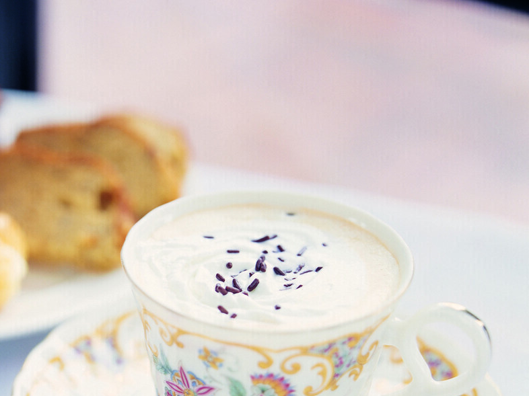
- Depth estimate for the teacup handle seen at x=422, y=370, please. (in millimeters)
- Somewhere near 338mm.
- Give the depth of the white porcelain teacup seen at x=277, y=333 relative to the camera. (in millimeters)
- Roughly 314mm.
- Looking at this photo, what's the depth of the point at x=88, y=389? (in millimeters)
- Its depth is about 384mm.
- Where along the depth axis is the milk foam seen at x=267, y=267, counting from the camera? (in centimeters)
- Roughly 34.1cm from the viewpoint.
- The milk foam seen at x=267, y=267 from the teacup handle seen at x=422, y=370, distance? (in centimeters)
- approx 5.2cm
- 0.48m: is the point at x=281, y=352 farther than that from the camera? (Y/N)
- N
